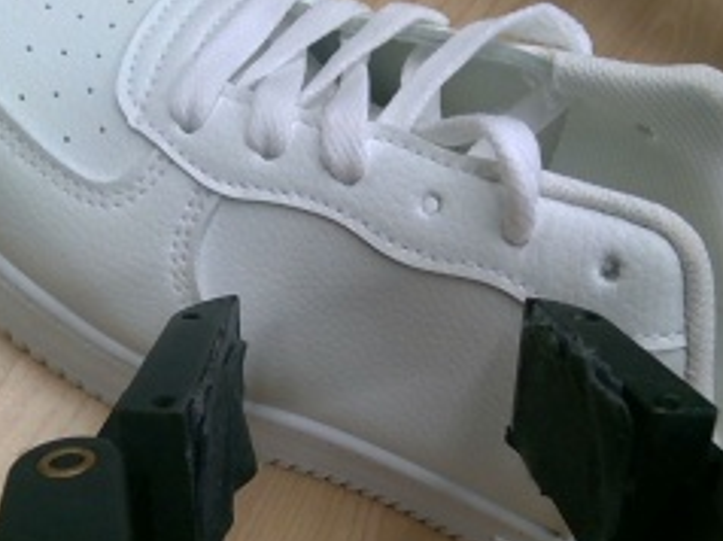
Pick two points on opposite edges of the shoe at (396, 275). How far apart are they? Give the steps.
Physical size: about 10.9 cm
Edges: (319, 473), (496, 20)
Apparent size = sqrt((496 - 319)^2 + (473 - 20)^2) = 486 px
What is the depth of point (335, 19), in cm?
13.1
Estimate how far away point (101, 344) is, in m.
0.14
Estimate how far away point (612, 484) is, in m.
0.08
